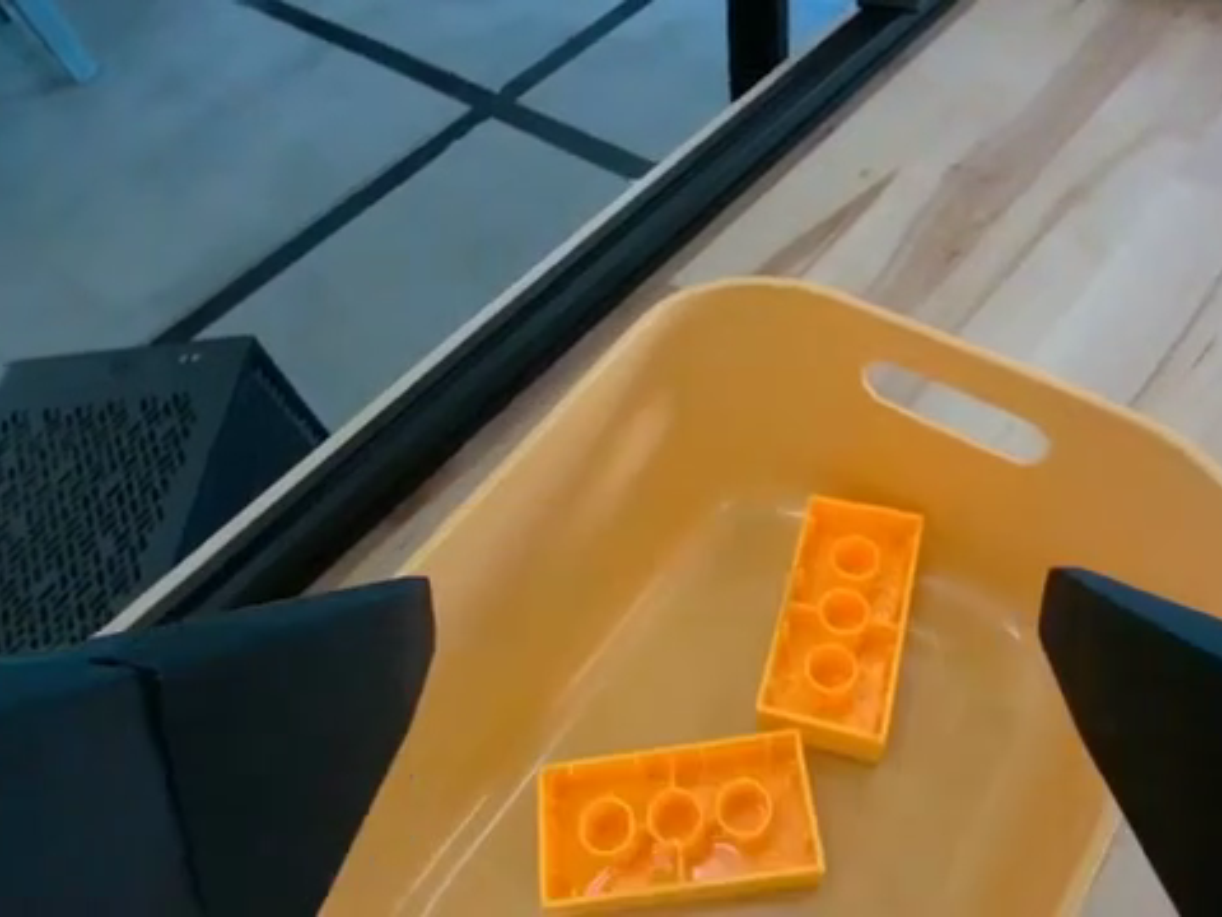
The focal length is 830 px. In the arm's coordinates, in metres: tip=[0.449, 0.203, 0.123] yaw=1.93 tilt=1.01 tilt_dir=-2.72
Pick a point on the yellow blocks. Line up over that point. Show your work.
Yellow blocks: at (841, 625)
Spot straight below the gripper: (754, 812)
Gap right in the picture ≈ 0.026 m
Gap up in the picture ≈ 0.047 m
Picture right, in the arm's axes = (cos(yaw), sin(yaw)) = (cos(1.93), sin(1.93)) = (-0.352, 0.936)
Picture up, in the arm's axes = (-sin(yaw), cos(yaw)) = (-0.936, -0.352)
Move = gap right * picture right + gap up * picture up = 0.026 * (-0.352, 0.936) + 0.047 * (-0.936, -0.352) = (-0.053, 0.008) m
Target = tip + move = (0.449, 0.203) + (-0.053, 0.008) = (0.396, 0.211) m
Distance to move = sqrt((-0.053)^2 + 0.008^2) = 0.054 m
Lined up to begin with (within 0.02 m)? 0.054 >= 0.02, so no
